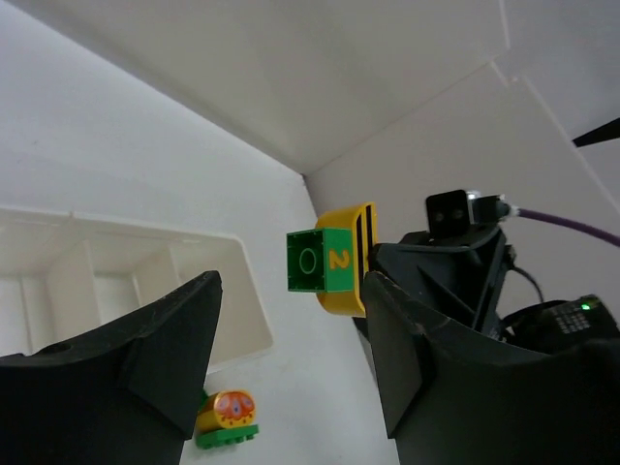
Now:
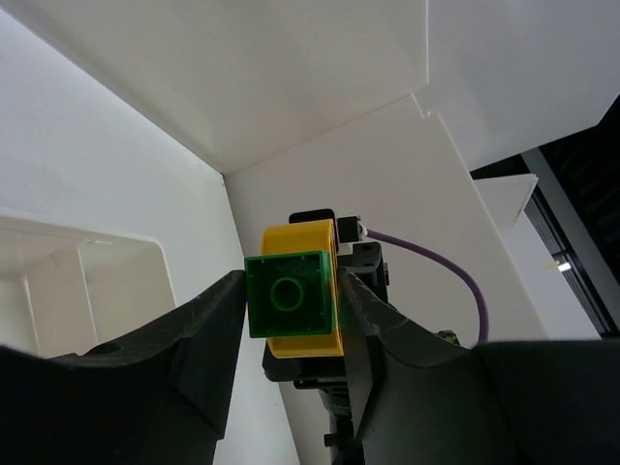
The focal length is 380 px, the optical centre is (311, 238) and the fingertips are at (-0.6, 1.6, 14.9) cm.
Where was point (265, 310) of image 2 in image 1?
[296, 272]
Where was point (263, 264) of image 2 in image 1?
[296, 239]
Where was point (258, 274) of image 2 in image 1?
[293, 245]
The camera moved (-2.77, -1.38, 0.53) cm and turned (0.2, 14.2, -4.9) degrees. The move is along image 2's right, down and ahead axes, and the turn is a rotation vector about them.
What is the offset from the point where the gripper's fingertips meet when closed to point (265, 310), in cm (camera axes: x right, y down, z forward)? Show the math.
Same point in image 1: (296, 272)
Lens distortion: small
With the camera's turn undone = (296, 272) rotated by (-0.2, -14.2, 4.9) degrees = (196, 269)
Disparity in x = 196 - 265 = -69 px
Pixels from centre = 196 - 311 = -115 px
Depth = (focal length * move right - pixels from centre * move ahead) / disparity = (380 * (-2.77) - (-115) * 0.53) / (-69) = (-1052.6 - (-60.95)) / (-69) = -991.65 / (-69) = 14.4 cm
Right of the camera = (x - centre x) * depth / focal length = (265 - 311) * 14.4 / 380 = -1.7 cm
Down from the camera = (y - centre y) * depth / focal length = (310 - 238) * 14.4 / 380 = 2.7 cm
Offset = (right, down, depth) - fingertips = (-1.7, 2.7, 14.4) - (-0.6, 1.6, 14.9) = (-1.1, 1.1, -0.5) cm
Is that point where the fingertips would close? yes
